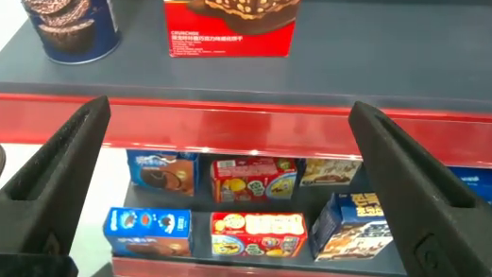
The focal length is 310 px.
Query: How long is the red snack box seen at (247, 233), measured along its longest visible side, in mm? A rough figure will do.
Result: Approximately 146 millimetres.
